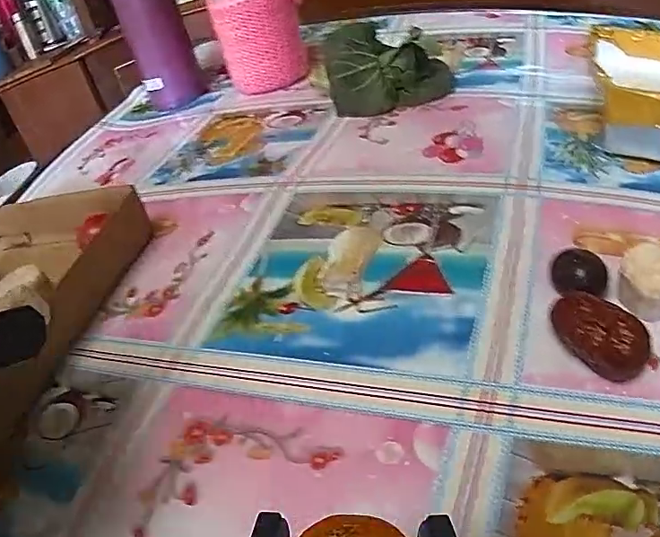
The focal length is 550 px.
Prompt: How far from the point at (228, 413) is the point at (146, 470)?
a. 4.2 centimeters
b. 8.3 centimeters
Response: a.

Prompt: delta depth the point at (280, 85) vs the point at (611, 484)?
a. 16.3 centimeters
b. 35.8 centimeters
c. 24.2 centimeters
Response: b.

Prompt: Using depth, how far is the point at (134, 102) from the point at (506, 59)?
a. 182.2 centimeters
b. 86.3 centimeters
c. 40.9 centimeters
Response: c.

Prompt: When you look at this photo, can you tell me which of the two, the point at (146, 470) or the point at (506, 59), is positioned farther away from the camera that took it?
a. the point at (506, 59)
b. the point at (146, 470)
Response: a.

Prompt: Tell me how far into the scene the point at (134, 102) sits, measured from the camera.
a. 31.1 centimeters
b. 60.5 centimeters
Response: b.

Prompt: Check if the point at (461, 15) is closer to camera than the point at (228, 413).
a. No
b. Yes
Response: a.

